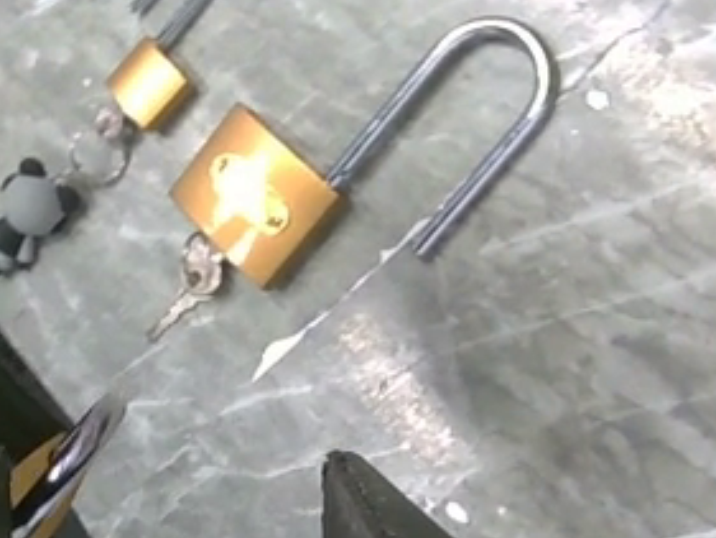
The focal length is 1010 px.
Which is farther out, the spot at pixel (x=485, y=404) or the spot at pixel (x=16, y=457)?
the spot at pixel (x=485, y=404)
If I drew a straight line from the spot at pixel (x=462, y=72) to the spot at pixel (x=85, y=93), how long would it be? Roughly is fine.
16 centimetres
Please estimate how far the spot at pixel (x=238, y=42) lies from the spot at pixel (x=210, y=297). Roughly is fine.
10 centimetres
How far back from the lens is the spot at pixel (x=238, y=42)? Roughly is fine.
40 centimetres
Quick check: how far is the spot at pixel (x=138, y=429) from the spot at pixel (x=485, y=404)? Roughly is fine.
14 centimetres
